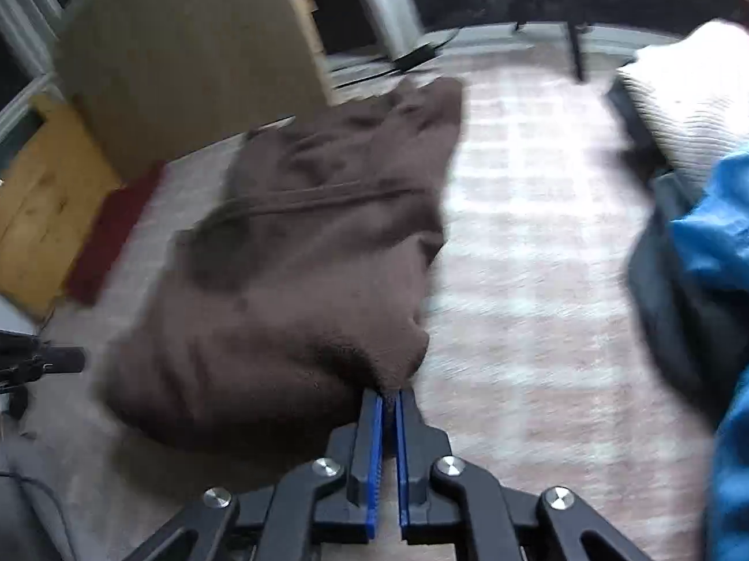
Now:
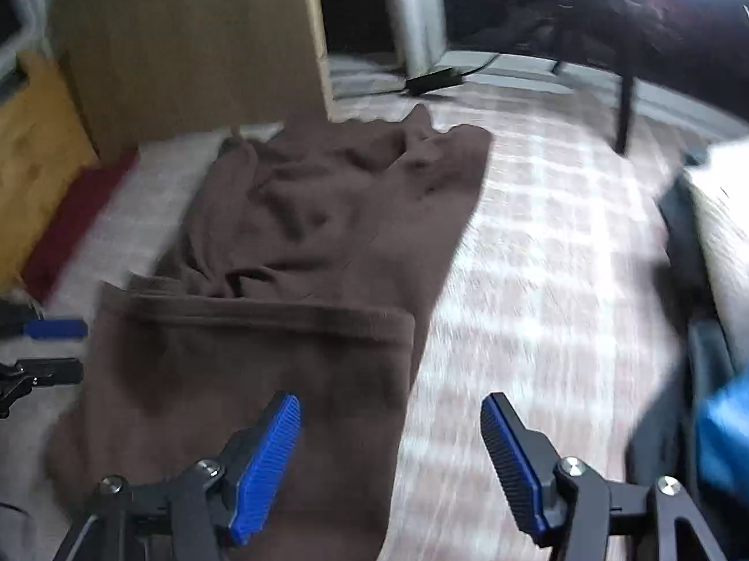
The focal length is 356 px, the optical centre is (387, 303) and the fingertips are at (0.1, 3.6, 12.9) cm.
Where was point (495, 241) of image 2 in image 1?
[480, 157]
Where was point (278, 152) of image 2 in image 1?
[295, 133]
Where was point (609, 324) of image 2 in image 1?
[587, 195]
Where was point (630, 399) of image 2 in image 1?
[617, 241]
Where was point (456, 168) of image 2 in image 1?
[439, 107]
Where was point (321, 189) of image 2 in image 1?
[335, 147]
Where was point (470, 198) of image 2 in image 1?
[455, 128]
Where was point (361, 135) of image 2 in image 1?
[359, 108]
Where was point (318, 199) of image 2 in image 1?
[334, 154]
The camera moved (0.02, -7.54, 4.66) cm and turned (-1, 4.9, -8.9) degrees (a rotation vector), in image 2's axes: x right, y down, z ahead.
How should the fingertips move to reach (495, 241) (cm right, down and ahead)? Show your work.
Same point in image 1: (480, 157)
Lens distortion: too large to triangulate
Depth ~ 23.6 cm
Right of the camera ~ 7.6 cm
Down from the camera ~ -4.3 cm
From the fingertips = (right, down, depth) - fingertips = (7.6, -4.3, 23.6) - (0.1, 3.6, 12.9) = (7.5, -7.9, 10.7) cm
Between the fingers? no
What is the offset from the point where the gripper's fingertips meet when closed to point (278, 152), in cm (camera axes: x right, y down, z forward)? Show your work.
Same point in image 1: (295, 133)
Lens distortion: too large to triangulate
Depth ~ 30.2 cm
Right of the camera ~ -10.2 cm
Down from the camera ~ -14.2 cm
From the fingertips = (right, down, depth) - fingertips = (-10.2, -14.2, 30.2) - (0.1, 3.6, 12.9) = (-10.3, -17.8, 17.3) cm
Between the fingers? no
